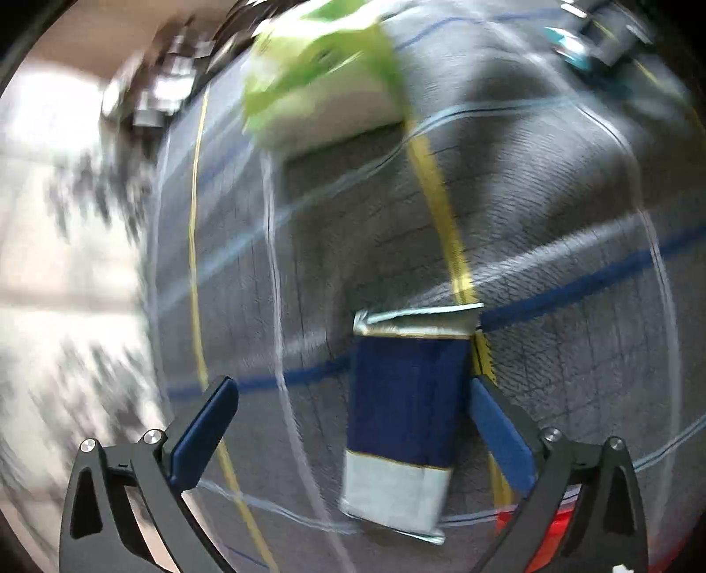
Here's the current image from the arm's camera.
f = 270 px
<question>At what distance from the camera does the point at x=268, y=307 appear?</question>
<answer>About 16.5 cm.</answer>
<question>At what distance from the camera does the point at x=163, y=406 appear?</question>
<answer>About 25.5 cm.</answer>
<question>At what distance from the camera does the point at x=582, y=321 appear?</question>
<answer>About 8.3 cm.</answer>
